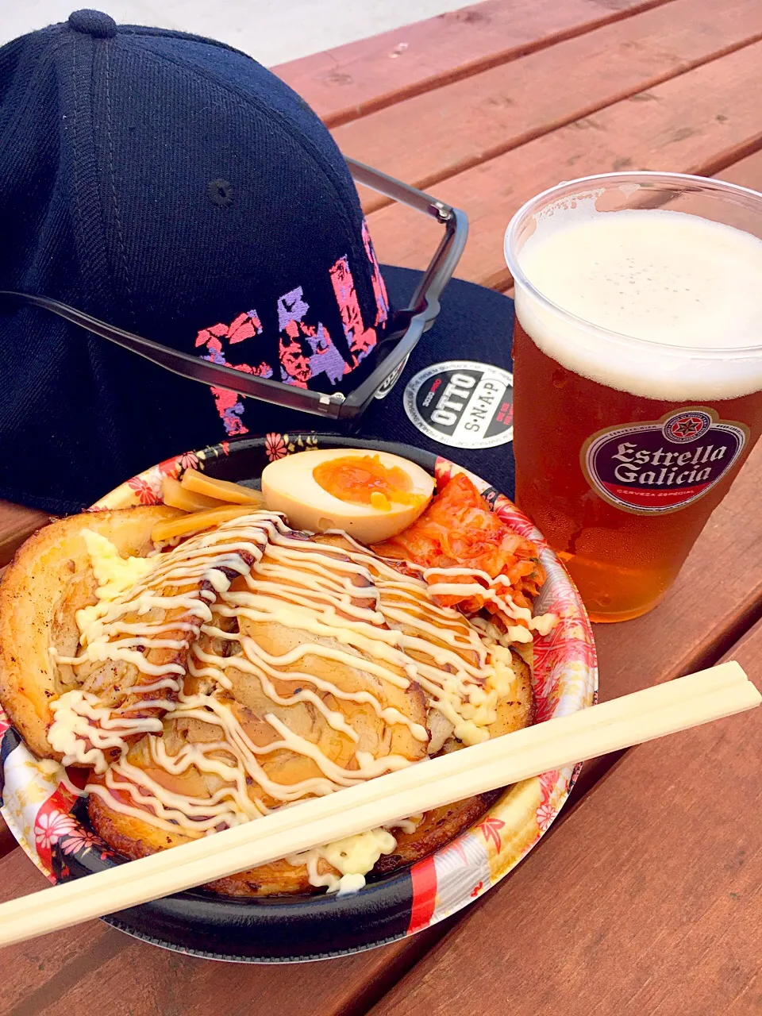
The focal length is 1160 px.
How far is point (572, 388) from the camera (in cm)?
34.9
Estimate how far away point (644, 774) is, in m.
0.366
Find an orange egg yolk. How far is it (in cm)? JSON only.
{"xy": [366, 482], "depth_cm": 38.1}
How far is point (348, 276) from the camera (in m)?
0.460
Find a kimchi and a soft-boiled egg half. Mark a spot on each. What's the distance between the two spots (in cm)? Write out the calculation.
Kimchi: pixel (470, 556), depth ~ 36.2 cm
Soft-boiled egg half: pixel (348, 490), depth ~ 37.9 cm
Gap in the image plane ~ 4.4 cm
Depth gap = 37.9 - 36.2 = 1.7 cm
Distance = sqrt(gap in the image plane**2 + depth gap**2) = sqrt(4.4**2 + 1.7**2) = 4.7 cm
